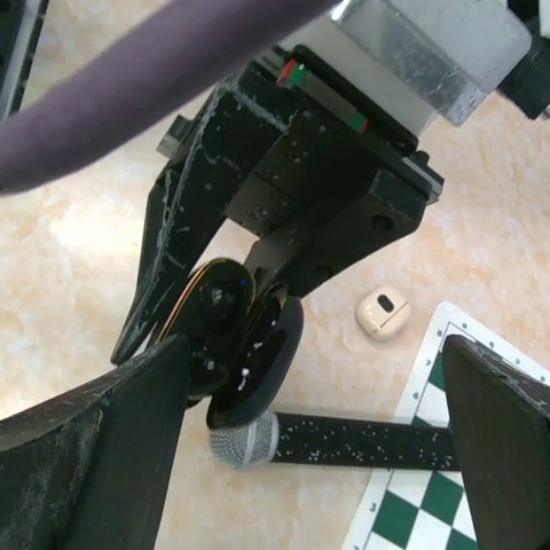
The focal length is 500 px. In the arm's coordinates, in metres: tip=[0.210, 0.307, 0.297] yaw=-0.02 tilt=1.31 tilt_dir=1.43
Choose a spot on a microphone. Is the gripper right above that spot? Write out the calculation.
Microphone: pixel (288, 438)
Going straight down, the gripper lands at: (294, 360)
Gap right in the picture ≈ 0.083 m
Gap up in the picture ≈ 0.000 m
Picture right, in the arm's axes = (cos(yaw), sin(yaw)) = (cos(-0.02), sin(-0.02)) = (1.000, -0.020)
Picture up, in the arm's axes = (-sin(yaw), cos(yaw)) = (0.020, 1.000)
Move = gap right × picture right + gap up × picture up = 0.083 × (1.000, -0.020) + 0.000 × (0.020, 1.000) = (0.083, -0.002) m
New position = tip + move = (0.210, 0.307) + (0.083, -0.002) = (0.293, 0.305) m
Distance to move = √(0.083² + (-0.002)²) = 0.083 m
Lined up (within 0.02 m)? 0.083 ≥ 0.02, so no
